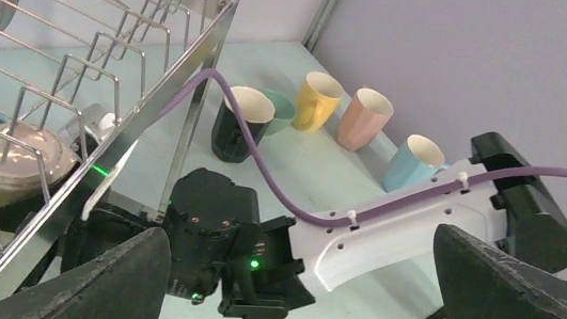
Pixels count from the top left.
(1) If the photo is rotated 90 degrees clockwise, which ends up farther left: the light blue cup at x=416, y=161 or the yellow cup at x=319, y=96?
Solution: the light blue cup
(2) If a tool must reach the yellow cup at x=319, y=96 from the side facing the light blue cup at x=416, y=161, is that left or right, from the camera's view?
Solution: right
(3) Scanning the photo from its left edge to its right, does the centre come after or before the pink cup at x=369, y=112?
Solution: before
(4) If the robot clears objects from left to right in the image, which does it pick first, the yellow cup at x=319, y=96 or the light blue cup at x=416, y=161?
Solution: the yellow cup
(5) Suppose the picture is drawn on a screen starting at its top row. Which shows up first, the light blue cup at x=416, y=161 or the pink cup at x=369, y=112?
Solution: the pink cup
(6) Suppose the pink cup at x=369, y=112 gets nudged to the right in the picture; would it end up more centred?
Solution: no
